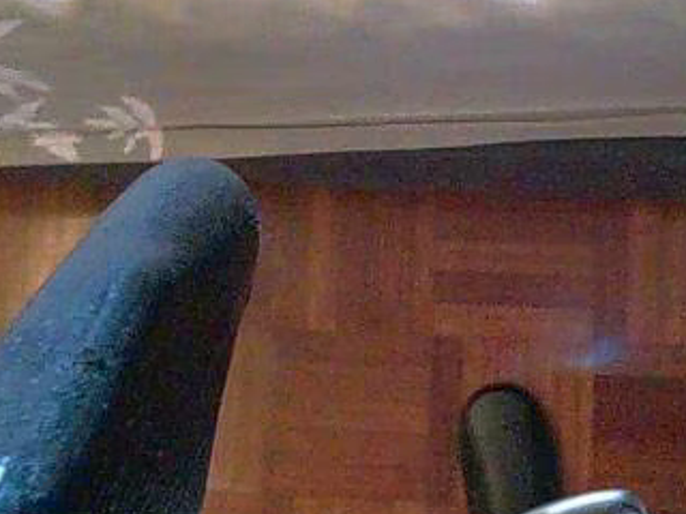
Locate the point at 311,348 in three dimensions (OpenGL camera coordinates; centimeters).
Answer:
(-2.3, -7.1, -71.2)

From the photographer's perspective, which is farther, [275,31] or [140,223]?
[275,31]

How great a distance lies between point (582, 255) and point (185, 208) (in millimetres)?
623

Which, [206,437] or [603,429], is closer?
[206,437]

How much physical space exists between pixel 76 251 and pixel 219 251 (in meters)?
0.01

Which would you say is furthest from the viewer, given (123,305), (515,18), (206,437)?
(515,18)

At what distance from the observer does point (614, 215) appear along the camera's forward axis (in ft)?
2.21

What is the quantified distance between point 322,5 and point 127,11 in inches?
2.71

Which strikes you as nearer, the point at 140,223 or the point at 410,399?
the point at 140,223

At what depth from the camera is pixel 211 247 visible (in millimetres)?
89

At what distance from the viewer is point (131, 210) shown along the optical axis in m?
0.09

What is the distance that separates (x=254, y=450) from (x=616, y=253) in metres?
0.33

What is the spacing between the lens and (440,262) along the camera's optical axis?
0.69 m

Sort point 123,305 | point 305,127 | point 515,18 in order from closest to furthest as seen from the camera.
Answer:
point 123,305 → point 515,18 → point 305,127

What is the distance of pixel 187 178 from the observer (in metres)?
0.10

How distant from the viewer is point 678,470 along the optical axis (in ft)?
2.19

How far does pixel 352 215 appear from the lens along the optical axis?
0.70 metres

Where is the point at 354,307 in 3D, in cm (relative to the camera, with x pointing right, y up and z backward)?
(1.0, -3.9, -70.6)

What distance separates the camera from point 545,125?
0.38 meters

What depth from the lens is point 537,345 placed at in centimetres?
68.5

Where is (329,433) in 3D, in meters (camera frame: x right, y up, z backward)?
(-0.009, -0.138, -0.711)

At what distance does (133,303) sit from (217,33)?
256 millimetres
